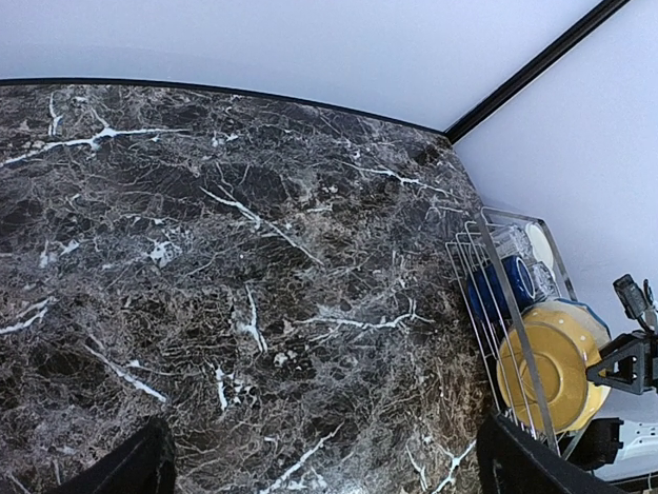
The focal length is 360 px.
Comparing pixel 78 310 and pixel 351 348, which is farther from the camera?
pixel 351 348

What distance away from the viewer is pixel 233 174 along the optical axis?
42.0 cm

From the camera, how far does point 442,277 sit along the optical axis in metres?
0.56

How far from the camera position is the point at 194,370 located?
0.30 metres

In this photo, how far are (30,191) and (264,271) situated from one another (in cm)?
26.7

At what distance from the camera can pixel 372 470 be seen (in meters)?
0.34

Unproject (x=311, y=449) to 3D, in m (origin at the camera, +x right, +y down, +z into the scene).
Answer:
(-0.017, 0.201, 0.321)

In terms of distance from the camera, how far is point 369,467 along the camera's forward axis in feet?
1.13

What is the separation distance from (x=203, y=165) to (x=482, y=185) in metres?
0.71

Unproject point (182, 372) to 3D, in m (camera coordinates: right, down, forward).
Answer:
(-0.130, 0.112, 0.291)

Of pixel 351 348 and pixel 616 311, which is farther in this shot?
pixel 616 311

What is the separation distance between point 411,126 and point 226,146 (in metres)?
0.49

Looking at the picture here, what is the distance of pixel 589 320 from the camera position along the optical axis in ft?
1.33

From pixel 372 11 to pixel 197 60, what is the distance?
266 mm

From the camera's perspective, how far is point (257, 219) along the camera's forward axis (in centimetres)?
41.1

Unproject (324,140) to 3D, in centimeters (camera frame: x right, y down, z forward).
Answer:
(-0.6, -16.6, 55.0)

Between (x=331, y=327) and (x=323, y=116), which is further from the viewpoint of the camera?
(x=323, y=116)

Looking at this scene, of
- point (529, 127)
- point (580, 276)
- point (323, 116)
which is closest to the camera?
point (323, 116)

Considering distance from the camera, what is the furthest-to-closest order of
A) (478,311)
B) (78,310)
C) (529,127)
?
(529,127) > (478,311) > (78,310)

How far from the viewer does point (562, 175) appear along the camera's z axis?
0.69m

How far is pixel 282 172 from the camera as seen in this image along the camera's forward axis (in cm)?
46.8

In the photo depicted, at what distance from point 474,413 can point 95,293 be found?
0.51 metres
